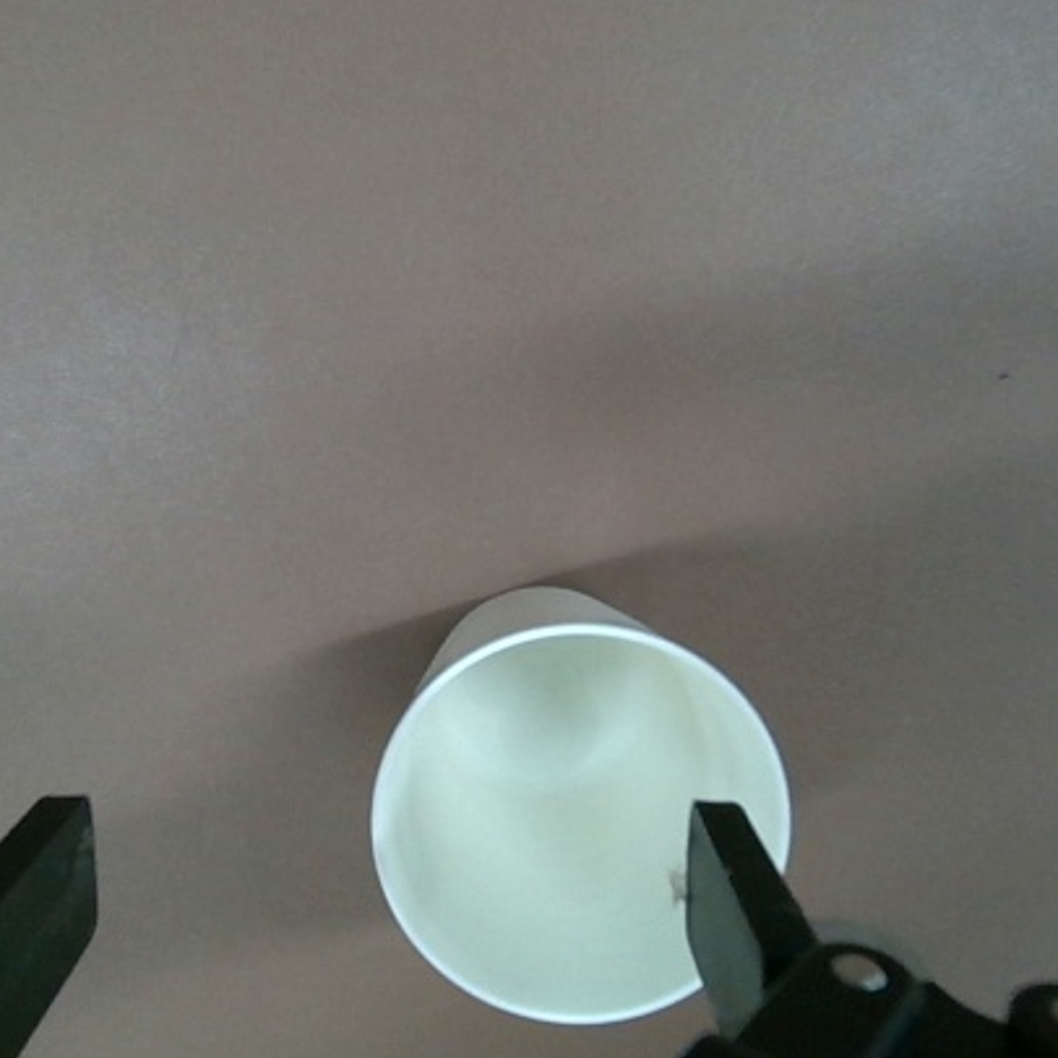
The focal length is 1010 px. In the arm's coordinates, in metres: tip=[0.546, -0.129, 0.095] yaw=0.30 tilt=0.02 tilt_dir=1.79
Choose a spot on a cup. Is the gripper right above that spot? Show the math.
Cup: pixel (558, 738)
Where the gripper would land: (401, 780)
Offset right in the image: about 0.037 m
Offset up in the image: about -0.015 m (measured parallel to the ground, though from here the point appears above the landing spot)
Image right, in the arm's axes = (cos(yaw), sin(yaw)) = (cos(0.30), sin(0.30)) = (0.955, 0.296)
Image up, in the arm's axes = (-sin(yaw), cos(yaw)) = (-0.296, 0.955)
Move = offset right * image right + offset up * image up = 0.037 * (0.955, 0.296) + (-0.015) * (-0.296, 0.955) = (0.040, -0.003) m
Goal = tip + move = (0.546, -0.129) + (0.040, -0.003) = (0.586, -0.132) m
Length of the move = sqrt(0.040^2 + (-0.003)^2) = 0.040 m
Lined up (within 0.02 m)? 0.040 >= 0.02, so no
